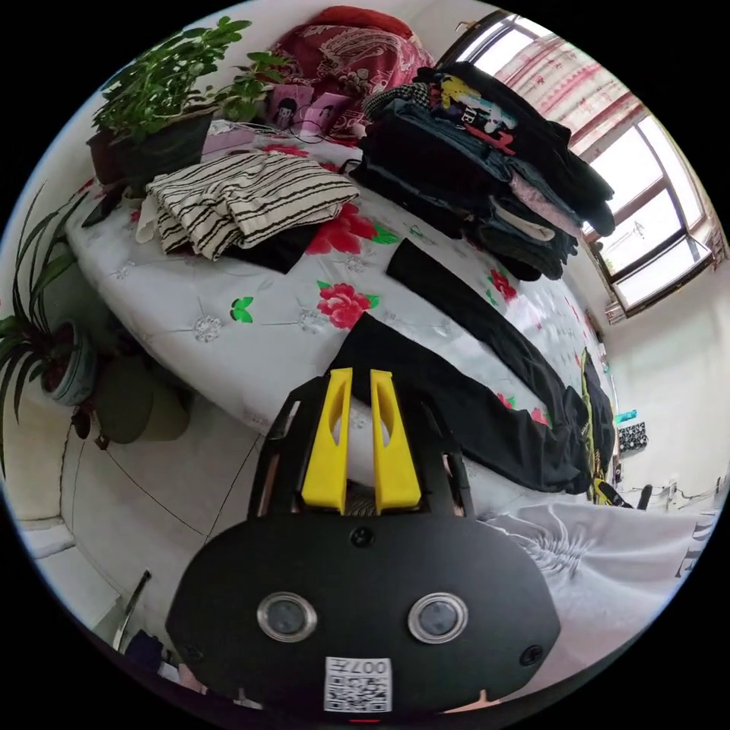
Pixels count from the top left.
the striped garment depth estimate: 15.6 centimeters
